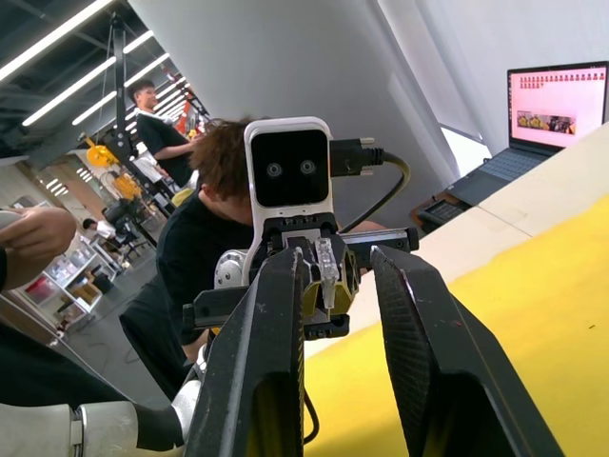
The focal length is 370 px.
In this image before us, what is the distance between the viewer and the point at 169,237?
0.878 meters

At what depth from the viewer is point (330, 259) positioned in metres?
0.124

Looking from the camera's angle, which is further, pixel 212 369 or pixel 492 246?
pixel 492 246

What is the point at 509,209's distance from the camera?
0.576m

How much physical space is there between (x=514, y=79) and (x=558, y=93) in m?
0.175

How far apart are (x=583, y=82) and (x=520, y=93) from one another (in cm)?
24.1

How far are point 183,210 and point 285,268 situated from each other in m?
0.868

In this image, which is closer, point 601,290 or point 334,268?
point 334,268

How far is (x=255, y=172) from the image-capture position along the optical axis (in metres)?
0.207

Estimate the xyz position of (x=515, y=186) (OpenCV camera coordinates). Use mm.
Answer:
(353, -67, 618)

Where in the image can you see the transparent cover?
(326, 270)

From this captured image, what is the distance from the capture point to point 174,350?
101.0 centimetres

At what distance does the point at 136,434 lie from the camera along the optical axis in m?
0.331

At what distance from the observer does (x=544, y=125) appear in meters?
1.081

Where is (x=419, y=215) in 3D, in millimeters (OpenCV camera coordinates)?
(384, -36, 1249)

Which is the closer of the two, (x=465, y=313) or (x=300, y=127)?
(x=465, y=313)

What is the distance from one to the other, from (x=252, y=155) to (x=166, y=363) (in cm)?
95.0

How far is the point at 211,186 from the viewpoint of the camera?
2.649ft
